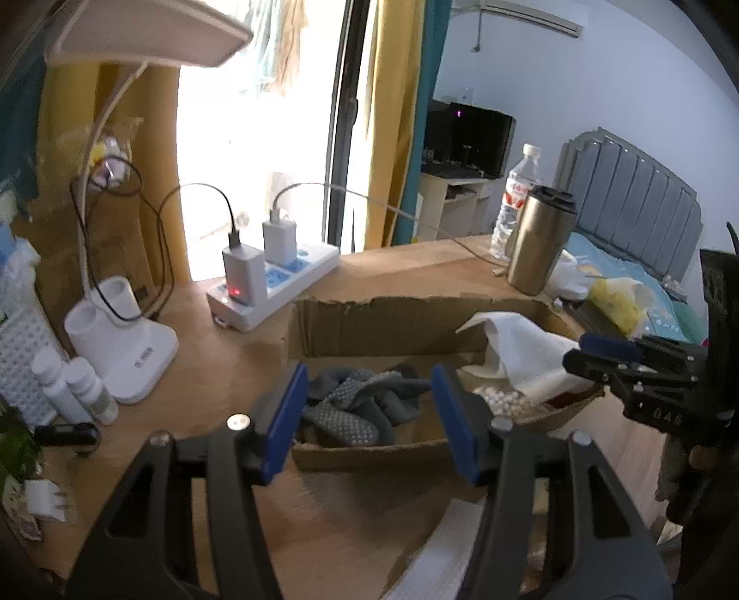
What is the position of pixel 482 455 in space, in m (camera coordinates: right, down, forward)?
(0.032, 0.044, 0.066)

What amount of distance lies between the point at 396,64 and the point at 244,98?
0.93 meters

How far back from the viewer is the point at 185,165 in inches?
51.30

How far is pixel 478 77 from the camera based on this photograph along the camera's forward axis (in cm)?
147.4

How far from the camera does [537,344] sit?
20.0 centimetres

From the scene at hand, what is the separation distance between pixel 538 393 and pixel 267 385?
0.739 ft

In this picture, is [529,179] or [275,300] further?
[529,179]

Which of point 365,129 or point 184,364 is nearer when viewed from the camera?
point 184,364

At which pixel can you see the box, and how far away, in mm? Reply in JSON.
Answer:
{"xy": [370, 323], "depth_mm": 249}

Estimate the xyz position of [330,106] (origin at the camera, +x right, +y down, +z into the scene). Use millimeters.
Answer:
(-154, -807, 991)

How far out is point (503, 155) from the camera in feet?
4.95

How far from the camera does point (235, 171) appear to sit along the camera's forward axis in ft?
4.77

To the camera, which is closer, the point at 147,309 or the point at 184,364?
the point at 184,364

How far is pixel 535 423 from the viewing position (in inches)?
6.26

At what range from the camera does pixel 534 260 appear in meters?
0.37

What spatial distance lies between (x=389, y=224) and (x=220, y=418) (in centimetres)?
99.2

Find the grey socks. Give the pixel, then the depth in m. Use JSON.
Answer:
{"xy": [360, 402], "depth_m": 0.183}

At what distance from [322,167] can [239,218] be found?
83.6 centimetres

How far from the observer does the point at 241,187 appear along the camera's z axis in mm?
1549
